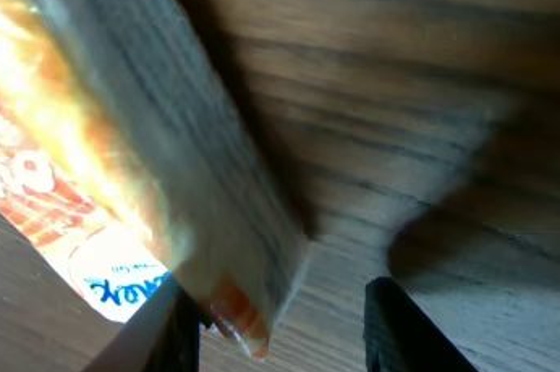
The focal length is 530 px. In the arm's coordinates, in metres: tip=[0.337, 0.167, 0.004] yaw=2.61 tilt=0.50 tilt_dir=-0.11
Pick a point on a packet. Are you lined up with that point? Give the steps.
Packet: pixel (12, 25)
Going straight down, the gripper lands at: (295, 302)
Gap right in the picture ≈ -0.030 m
Gap up in the picture ≈ 0.055 m
Picture right, in the arm's axes = (cos(yaw), sin(yaw)) = (cos(2.61), sin(2.61)) = (-0.862, 0.507)
Picture up, in the arm's axes = (-sin(yaw), cos(yaw)) = (-0.507, -0.862)
Move = gap right × picture right + gap up × picture up = -0.030 × (-0.862, 0.507) + 0.055 × (-0.507, -0.862) = (-0.002, -0.063) m
New position = tip + move = (0.337, 0.167) + (-0.002, -0.063) = (0.335, 0.104) m
Length of the move = √((-0.002)² + (-0.063)²) = 0.063 m
Lined up (within 0.02 m)? 0.063 ≥ 0.02, so no
